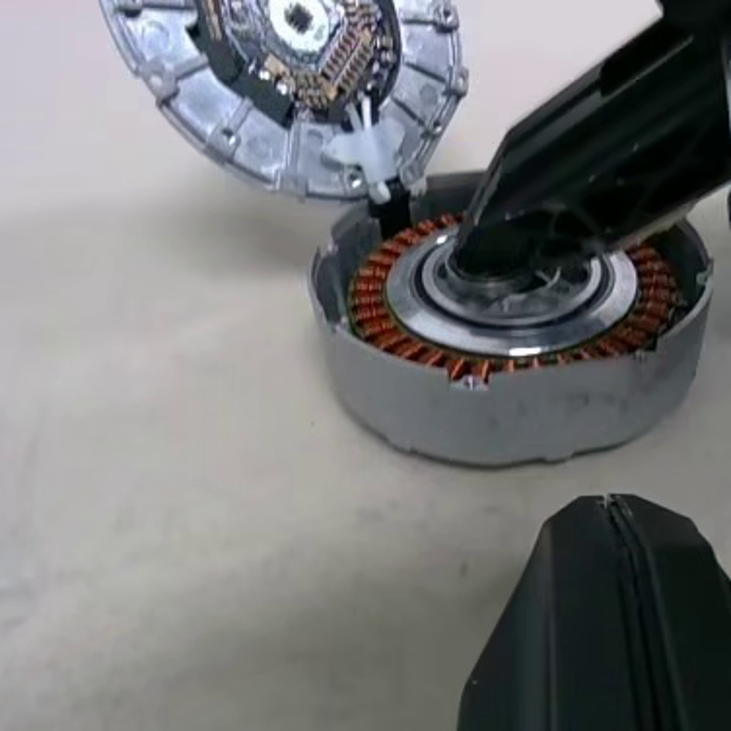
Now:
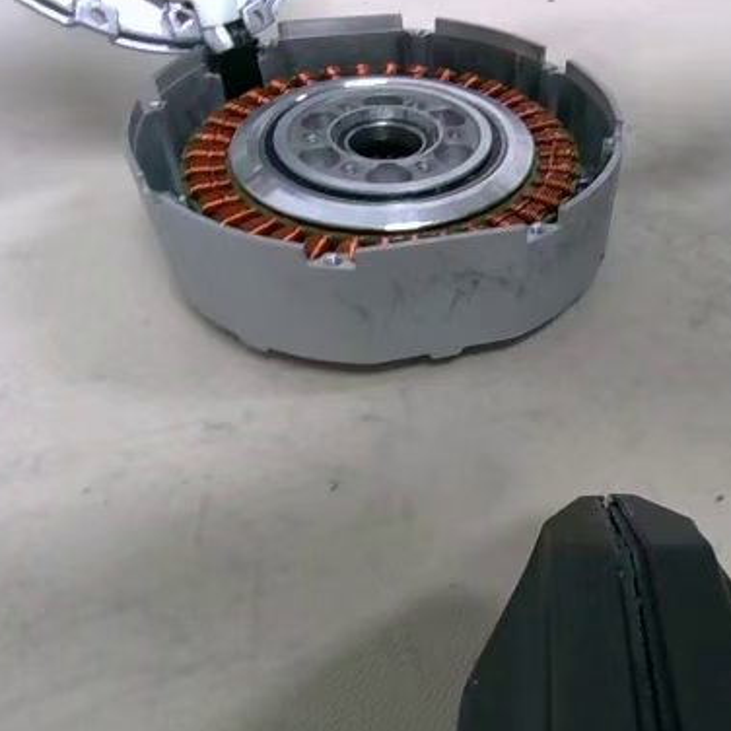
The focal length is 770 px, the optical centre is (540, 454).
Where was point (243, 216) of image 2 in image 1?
[397, 342]
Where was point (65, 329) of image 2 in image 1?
[248, 428]
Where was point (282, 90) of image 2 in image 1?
[427, 231]
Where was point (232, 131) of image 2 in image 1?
[388, 268]
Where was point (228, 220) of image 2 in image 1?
[384, 345]
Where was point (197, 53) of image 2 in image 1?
[362, 205]
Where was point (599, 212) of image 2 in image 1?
[692, 340]
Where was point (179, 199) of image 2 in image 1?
[347, 328]
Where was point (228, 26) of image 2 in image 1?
[387, 182]
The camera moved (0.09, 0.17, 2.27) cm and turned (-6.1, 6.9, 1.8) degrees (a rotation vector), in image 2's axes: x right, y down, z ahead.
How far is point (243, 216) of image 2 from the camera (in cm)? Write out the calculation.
In image 1: (397, 342)
Lens distortion: small
With the camera's turn undone = (397, 342) rotated by (6.1, -6.9, -1.8) degrees = (289, 258)
Parallax in x = 289 - 243 = 46 px
Pixels from centre = 289 - 540 = -251 px
Depth = (focal length · move right - pixels from centre · move ahead) / parallax = (770 · 0.09 - (-251) · 2.27) / 46 = (69.3 - (-569.77)) / 46 = 639.07 / 46 = 13.9 cm
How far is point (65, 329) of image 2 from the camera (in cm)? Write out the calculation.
In image 1: (248, 428)
Lens distortion: too large to triangulate
Depth by eye ≈ 14.2 cm
